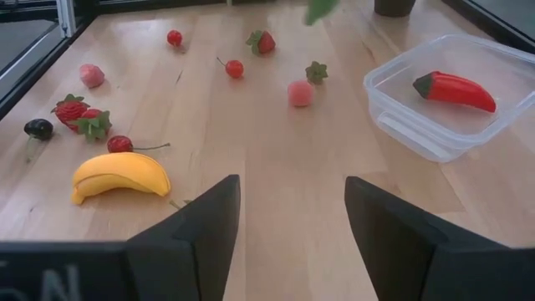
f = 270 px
To crop away whatever lies beyond the banana, on the side opposite the red pepper seen at (x=443, y=87), which edge of the image would you trim, right or left? -> Left
Which direction, right or left, would a camera pan that heads toward the banana? -> Left
Gripper shoves the red pepper seen at (x=443, y=87) sideways, camera view: which way does it go, left or right? -> Right
